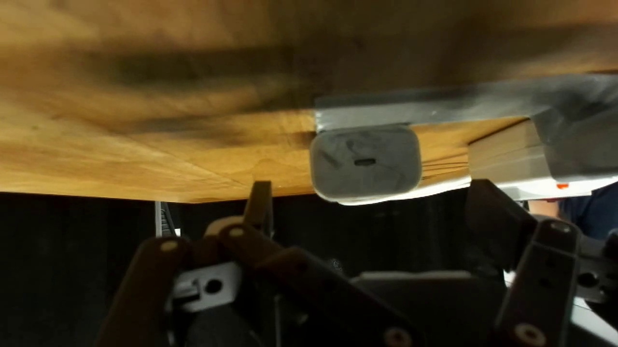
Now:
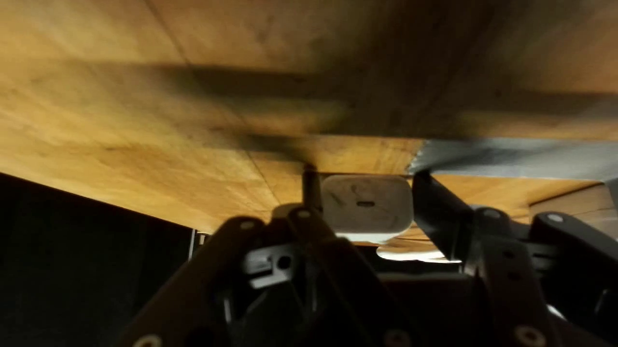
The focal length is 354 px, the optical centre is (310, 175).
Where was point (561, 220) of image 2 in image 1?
moved
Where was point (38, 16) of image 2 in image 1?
out of view
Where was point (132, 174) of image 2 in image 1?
[20, 168]
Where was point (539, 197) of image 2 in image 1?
[473, 136]
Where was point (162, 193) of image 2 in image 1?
[76, 179]
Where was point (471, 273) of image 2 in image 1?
on the gripper
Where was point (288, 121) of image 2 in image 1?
[135, 100]
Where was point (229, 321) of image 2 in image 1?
on the gripper
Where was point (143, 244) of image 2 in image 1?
[102, 221]
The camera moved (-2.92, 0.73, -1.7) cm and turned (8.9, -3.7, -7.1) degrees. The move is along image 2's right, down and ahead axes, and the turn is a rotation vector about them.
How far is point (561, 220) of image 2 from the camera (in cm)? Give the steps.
In image 1: it moved, so can't triangulate
Depth ≈ 12.3 cm
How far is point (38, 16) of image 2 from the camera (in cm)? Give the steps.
In image 1: out of view, so can't triangulate
Depth ≈ 6.8 cm
